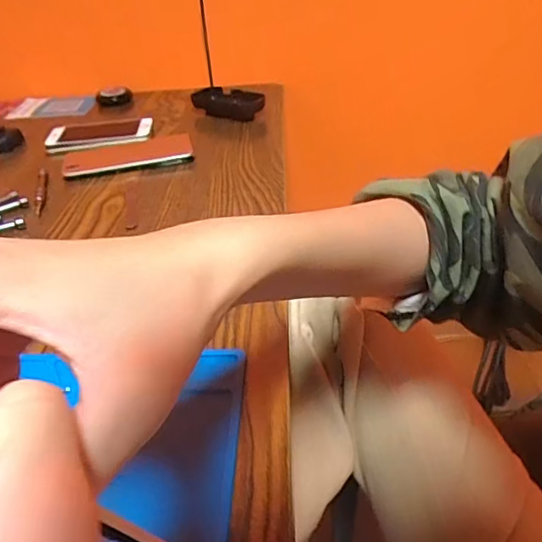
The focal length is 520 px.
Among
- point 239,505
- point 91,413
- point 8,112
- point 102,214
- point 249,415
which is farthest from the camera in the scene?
point 8,112

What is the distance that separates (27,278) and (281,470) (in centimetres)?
18.6

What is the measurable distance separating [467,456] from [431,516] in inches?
2.32

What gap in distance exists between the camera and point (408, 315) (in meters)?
0.34

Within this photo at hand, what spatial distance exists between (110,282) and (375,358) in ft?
1.12

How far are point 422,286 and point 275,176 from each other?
27.7cm

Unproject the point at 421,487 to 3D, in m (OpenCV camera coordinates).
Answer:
(0.128, 0.184, 0.445)

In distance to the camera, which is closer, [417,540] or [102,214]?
[417,540]

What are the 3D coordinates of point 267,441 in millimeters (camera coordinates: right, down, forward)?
(-2, 96, 294)

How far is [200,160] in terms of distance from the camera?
24.15 inches

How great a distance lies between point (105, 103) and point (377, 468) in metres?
0.68

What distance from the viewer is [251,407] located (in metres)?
0.32

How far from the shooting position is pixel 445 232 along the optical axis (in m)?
0.31

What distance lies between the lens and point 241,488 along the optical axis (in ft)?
0.89

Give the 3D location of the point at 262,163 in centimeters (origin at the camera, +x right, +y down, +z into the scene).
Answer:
(-0.9, -12.3, 59.9)

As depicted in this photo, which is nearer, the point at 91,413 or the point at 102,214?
the point at 91,413

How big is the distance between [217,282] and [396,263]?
14.9 cm

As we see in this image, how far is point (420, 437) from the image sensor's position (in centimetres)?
45.3

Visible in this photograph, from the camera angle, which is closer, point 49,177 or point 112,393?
point 112,393

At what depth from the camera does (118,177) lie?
61.4 centimetres

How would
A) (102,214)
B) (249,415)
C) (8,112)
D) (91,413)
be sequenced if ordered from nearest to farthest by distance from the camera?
(91,413) → (249,415) → (102,214) → (8,112)

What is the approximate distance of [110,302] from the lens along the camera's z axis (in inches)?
5.91

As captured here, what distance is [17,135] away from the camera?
2.306ft
